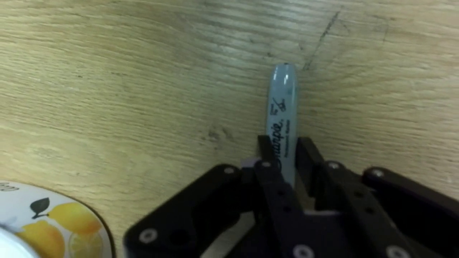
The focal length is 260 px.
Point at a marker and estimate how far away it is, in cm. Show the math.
Position in the image: (282, 96)
Endpoints: (266, 124), (296, 124)
Size in pixels = 296 - 266 = 30 px
Actual size ≈ 1.9 cm
Distance = focal length * actual size / size in pixels = 260 * 1.9 / 30 = 16.5 cm
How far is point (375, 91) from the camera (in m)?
0.174
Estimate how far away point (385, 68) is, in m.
0.173
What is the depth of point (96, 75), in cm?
19.5
